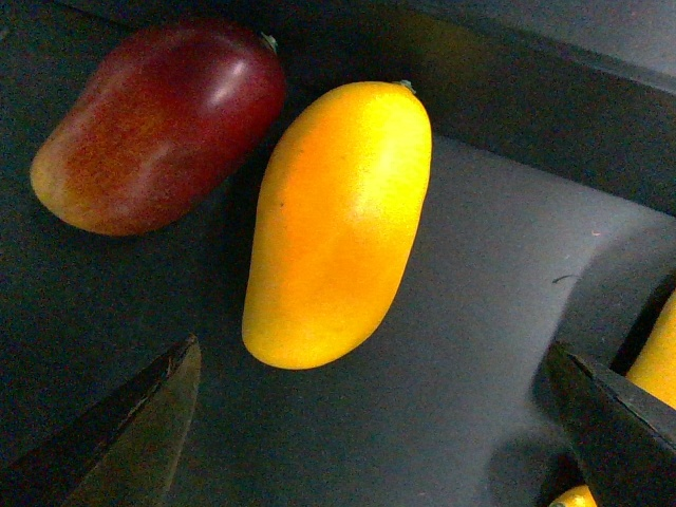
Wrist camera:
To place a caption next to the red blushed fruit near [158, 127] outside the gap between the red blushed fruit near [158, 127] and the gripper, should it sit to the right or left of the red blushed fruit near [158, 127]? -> Left
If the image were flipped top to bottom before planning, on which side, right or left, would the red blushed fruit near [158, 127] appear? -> Left
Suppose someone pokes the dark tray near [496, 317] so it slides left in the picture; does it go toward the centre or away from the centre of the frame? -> Toward the centre
